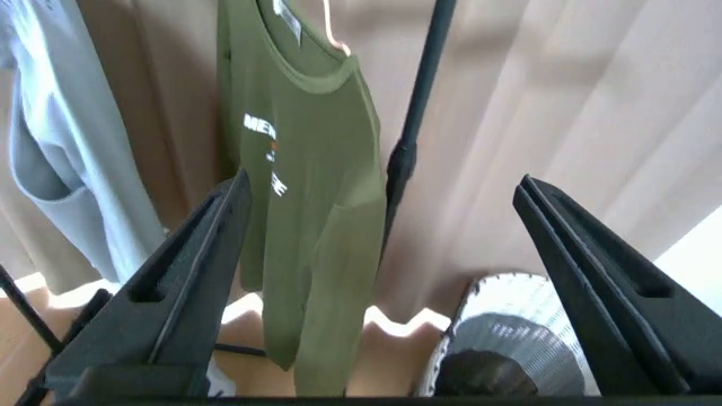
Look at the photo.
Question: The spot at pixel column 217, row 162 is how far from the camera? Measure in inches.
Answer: 28.6 inches.

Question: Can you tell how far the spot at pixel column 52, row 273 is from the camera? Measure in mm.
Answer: 836 millimetres.

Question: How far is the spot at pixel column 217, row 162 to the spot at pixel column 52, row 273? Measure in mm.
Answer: 500 millimetres.

